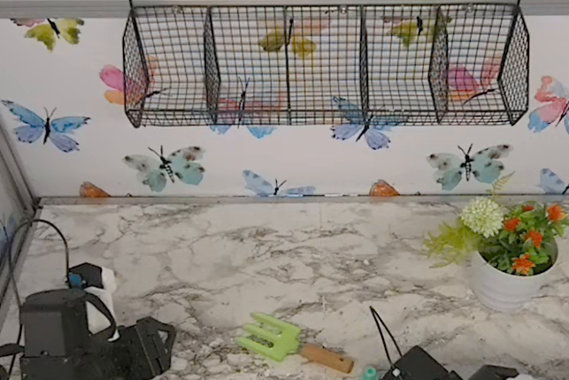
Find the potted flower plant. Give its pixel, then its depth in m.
(509, 248), 0.993 m
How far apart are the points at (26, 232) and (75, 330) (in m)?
0.670
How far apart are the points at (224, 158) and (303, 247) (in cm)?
22.2
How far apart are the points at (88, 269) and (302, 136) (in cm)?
53.7
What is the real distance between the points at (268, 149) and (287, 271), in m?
0.228
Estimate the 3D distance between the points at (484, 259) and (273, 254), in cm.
36.2
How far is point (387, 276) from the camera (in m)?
1.124
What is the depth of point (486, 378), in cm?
68.1
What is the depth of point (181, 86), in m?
1.030
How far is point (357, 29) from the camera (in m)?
0.954
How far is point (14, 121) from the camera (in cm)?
113.4
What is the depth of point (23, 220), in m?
1.265
